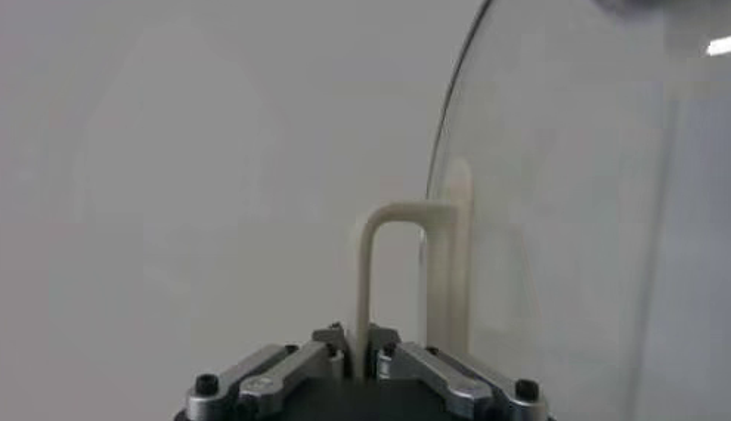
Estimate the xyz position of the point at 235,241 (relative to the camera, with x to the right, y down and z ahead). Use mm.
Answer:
(-156, 37, 573)

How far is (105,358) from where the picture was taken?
58.0 cm

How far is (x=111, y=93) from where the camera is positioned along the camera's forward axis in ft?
1.819

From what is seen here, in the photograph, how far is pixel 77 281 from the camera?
1.873 ft

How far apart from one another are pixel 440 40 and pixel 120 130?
1.280ft

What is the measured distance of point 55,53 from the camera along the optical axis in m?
0.548

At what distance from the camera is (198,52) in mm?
556

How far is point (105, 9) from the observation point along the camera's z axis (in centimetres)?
54.6

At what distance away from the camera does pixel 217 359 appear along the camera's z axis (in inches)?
22.91

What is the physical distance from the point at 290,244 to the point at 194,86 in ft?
0.714

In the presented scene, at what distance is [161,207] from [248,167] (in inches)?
4.59

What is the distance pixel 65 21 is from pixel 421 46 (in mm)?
417

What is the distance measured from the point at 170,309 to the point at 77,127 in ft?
0.800

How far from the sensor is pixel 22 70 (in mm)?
552

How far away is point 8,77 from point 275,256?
0.389 metres

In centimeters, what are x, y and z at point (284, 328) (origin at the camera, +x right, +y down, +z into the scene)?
(-9.9, 14.2, 58.1)

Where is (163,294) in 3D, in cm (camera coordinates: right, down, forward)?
(-24.7, 10.2, 57.6)

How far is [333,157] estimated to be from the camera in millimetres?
569
